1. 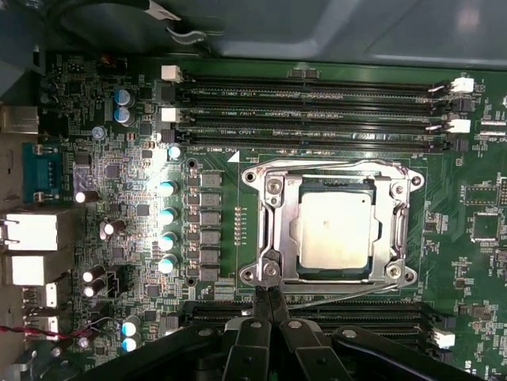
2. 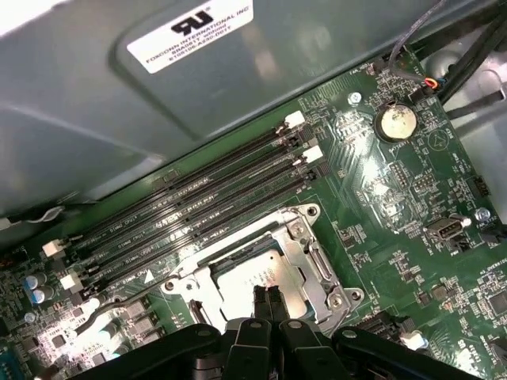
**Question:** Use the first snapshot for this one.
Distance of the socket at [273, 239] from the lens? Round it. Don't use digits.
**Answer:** Seventeen centimetres

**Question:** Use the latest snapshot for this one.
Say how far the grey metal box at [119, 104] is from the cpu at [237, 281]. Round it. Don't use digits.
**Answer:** Twelve centimetres

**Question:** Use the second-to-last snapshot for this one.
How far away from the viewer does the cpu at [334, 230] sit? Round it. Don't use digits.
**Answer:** Seventeen centimetres

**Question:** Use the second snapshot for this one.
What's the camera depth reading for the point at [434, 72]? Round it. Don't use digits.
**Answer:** Twenty centimetres

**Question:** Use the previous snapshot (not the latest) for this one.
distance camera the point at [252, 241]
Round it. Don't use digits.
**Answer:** Eighteen centimetres

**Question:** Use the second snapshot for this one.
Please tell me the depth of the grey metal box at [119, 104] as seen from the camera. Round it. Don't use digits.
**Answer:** Nine centimetres

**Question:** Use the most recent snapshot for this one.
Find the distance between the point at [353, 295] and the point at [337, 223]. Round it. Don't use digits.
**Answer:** Four centimetres

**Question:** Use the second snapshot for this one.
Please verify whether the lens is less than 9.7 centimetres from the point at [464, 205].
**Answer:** No

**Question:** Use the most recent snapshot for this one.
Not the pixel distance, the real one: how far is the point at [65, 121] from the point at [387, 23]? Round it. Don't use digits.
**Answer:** Fourteen centimetres

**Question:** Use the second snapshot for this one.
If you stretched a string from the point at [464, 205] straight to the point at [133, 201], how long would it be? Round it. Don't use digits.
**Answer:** Twenty centimetres

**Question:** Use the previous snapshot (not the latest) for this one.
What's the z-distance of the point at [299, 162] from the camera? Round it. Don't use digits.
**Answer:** Seventeen centimetres

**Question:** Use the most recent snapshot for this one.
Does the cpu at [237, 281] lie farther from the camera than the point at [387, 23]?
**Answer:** Yes

